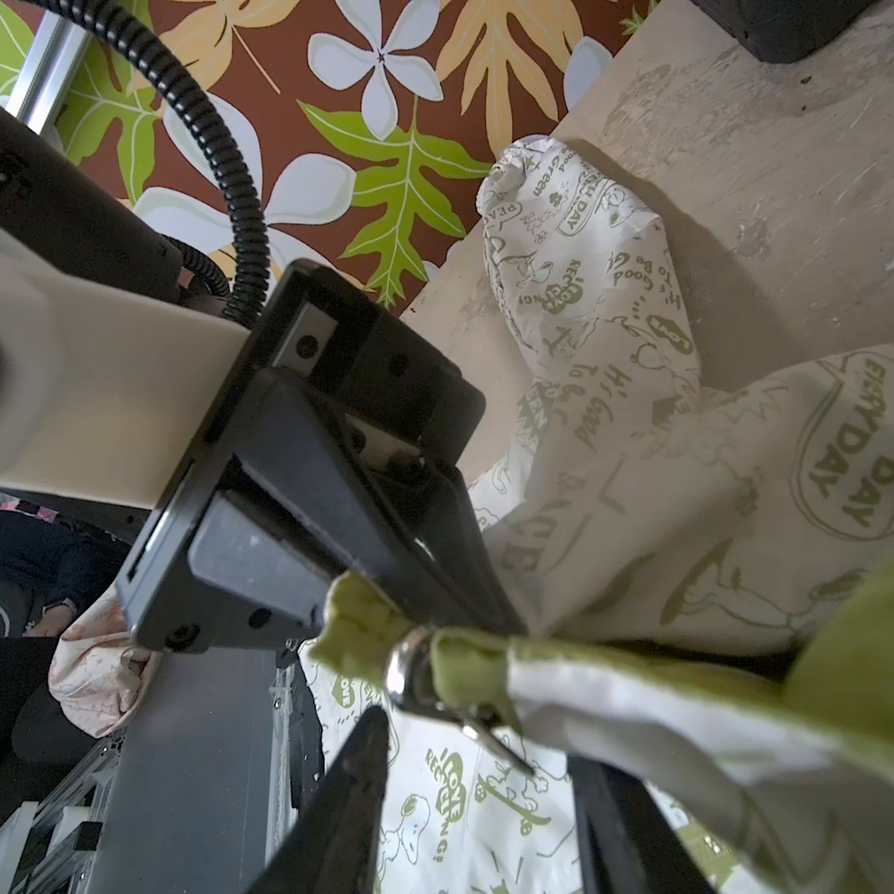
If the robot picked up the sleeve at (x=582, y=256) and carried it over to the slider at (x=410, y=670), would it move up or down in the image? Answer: down
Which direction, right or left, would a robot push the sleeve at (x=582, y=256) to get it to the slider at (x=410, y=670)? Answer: left
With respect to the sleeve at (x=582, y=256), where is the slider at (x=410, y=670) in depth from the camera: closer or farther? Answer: closer
